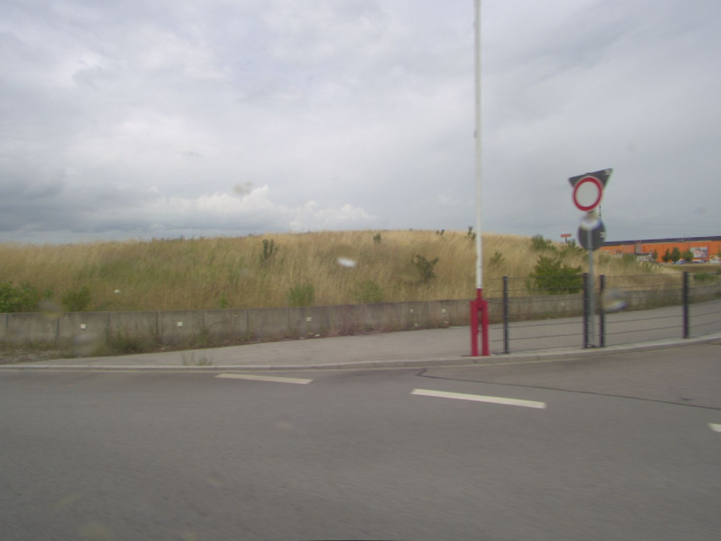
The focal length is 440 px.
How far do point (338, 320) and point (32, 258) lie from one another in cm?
1167

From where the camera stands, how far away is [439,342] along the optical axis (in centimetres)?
935

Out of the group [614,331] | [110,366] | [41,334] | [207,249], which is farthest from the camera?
[207,249]

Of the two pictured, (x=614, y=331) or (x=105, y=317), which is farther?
(x=614, y=331)

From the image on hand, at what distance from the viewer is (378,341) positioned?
9.62 metres

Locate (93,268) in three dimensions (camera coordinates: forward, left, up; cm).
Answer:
(1463, 897, 4)

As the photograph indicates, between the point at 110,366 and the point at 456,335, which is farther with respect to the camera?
the point at 456,335

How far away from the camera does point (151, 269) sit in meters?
15.0

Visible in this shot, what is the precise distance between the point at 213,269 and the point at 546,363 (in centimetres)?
1140

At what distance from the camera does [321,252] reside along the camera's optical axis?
20.8 meters

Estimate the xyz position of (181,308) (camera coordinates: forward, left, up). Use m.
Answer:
(11.68, 4.77, -0.97)

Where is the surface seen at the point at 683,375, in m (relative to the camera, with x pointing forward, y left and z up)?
(6.18, -4.44, -1.39)

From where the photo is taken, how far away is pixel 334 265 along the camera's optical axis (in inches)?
711

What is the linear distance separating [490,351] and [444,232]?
27.3m

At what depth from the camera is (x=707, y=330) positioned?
10.7m

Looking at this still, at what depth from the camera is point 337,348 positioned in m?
8.69

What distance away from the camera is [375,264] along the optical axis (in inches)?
748

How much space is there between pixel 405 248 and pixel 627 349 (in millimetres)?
15701

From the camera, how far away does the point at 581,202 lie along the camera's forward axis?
8.06m

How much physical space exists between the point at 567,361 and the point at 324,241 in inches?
769

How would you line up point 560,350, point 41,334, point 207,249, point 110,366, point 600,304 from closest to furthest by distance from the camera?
point 110,366 → point 560,350 → point 41,334 → point 600,304 → point 207,249

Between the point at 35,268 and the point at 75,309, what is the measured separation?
18.1 ft

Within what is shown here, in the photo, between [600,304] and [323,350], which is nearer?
[323,350]
